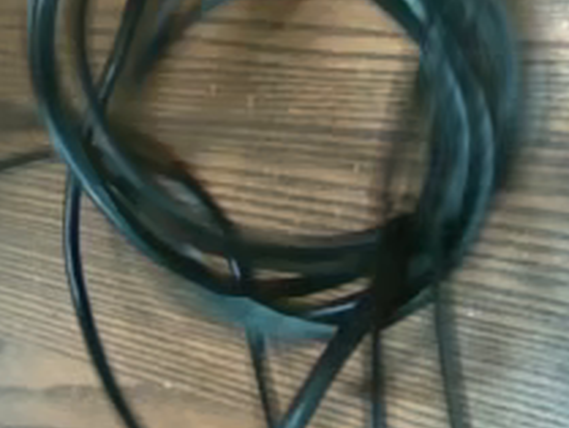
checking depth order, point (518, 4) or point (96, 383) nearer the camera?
Point (518, 4)
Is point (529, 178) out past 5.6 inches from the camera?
Yes
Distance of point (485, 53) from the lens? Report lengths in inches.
About 7.8 inches
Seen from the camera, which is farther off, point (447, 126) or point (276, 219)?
Point (276, 219)
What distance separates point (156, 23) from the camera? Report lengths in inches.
About 9.8 inches
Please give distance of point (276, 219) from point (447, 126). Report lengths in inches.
About 2.3 inches
